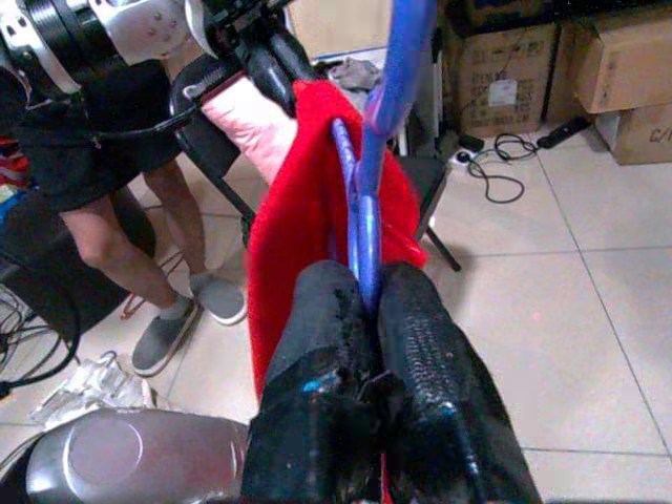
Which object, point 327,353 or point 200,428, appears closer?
point 327,353

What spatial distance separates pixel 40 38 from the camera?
0.269 meters

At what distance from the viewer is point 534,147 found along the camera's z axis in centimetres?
149.6

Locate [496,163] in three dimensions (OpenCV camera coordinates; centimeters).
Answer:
(56.2, -28.8, 147.9)

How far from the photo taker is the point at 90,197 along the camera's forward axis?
0.895 meters

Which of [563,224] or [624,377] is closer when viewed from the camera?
[624,377]

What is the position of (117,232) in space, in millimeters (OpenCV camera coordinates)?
(-511, -30, 982)

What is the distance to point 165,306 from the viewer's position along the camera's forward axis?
3.915ft

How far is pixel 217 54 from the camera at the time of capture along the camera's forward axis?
27.2 cm

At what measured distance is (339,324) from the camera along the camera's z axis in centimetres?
6.7

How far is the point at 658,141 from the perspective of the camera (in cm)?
124.5

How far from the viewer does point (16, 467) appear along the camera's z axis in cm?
28.4

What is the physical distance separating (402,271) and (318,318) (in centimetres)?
2.3

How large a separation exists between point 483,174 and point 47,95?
1.366 metres

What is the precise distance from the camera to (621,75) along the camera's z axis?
3.829 ft

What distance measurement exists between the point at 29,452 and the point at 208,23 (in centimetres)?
30.9

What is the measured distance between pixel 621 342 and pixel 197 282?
1.113 meters

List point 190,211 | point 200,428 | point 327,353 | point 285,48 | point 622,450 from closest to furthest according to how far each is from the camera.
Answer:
point 327,353
point 285,48
point 200,428
point 622,450
point 190,211

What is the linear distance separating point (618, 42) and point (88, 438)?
4.647 ft

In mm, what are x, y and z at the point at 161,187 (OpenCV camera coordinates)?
(-451, -150, 1088)

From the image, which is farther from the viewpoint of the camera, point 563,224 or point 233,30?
point 563,224

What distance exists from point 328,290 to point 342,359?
0.64 inches

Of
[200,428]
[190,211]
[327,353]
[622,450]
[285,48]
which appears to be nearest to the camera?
[327,353]
